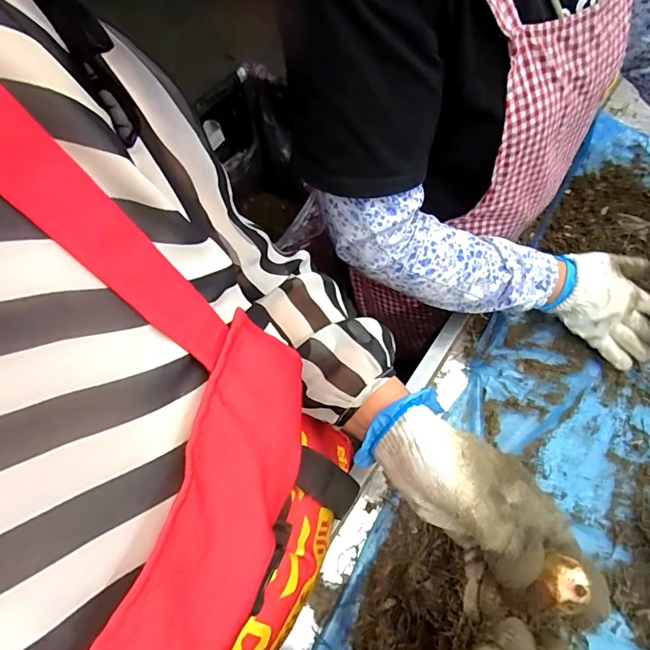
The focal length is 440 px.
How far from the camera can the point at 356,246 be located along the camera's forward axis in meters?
0.422

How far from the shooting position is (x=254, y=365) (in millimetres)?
242

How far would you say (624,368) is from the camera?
48.6 cm

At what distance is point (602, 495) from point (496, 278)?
10.20 inches

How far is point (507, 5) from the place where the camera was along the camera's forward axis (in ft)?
1.023

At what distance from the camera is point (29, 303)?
6.64 inches

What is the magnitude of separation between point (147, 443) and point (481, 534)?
0.202 m

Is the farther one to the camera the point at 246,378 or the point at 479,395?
the point at 479,395

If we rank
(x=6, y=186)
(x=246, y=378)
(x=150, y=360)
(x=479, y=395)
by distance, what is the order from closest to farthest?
(x=6, y=186) → (x=150, y=360) → (x=246, y=378) → (x=479, y=395)

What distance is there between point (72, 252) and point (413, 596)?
388 mm

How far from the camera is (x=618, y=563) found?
1.324 ft

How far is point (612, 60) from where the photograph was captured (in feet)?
1.261

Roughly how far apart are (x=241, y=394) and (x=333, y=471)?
16.0cm

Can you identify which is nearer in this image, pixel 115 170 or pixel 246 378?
pixel 115 170

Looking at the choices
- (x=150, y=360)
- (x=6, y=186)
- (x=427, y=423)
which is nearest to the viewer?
(x=6, y=186)

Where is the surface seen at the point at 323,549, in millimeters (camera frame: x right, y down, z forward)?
(3, 179, 359)

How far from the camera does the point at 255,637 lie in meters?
0.305

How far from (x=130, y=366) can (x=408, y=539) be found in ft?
1.148

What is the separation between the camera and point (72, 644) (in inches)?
6.67

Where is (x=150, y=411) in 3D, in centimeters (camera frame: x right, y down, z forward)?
(-6.9, 3.6, 19.6)

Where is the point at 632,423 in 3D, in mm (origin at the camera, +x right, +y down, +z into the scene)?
(359, 115, 464)

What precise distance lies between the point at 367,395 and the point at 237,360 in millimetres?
129

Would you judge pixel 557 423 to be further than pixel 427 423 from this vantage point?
Yes
